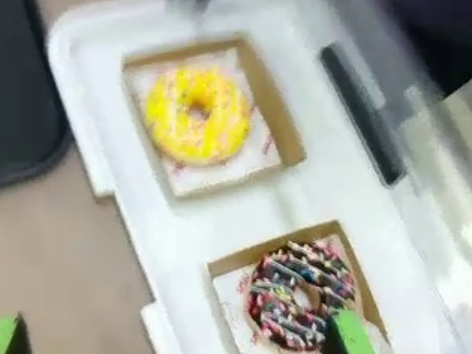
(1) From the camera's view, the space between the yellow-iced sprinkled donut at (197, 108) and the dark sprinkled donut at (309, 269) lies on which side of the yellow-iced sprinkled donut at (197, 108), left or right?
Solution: right
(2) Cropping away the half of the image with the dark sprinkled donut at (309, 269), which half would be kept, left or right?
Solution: left
